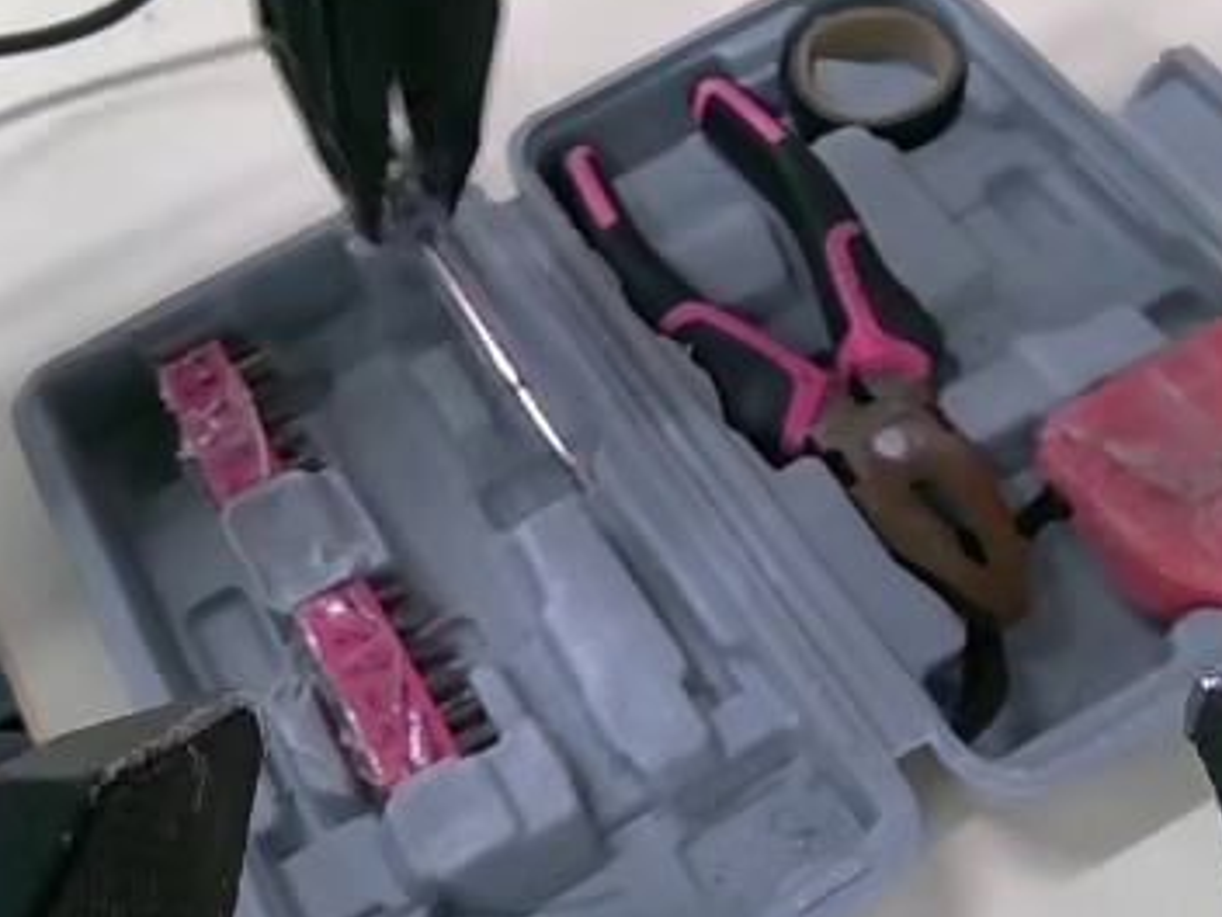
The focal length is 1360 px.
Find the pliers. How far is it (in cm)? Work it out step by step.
Position in the image: (855, 408)
Endpoints: (738, 426), (916, 299)
Apparent span = √((916 − 738)² + (426 − 299)²) = 219 px
Actual span ≈ 4.8 cm
Depth = focal length × actual span / apparent span = 1360 × 4.8 / 219 = 29.8 cm
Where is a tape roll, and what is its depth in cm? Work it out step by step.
Position in the image: (838, 46)
Endpoints: (782, 78), (966, 78)
Apparent span = 966 − 782 = 184 px
Actual span ≈ 4.3 cm
Depth = focal length × actual span / apparent span = 1360 × 4.3 / 184 = 31.8 cm
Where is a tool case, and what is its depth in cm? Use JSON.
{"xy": [709, 668], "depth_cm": 26.6}
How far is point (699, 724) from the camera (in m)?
0.261
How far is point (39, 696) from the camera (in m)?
0.302
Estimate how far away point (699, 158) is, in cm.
32.7
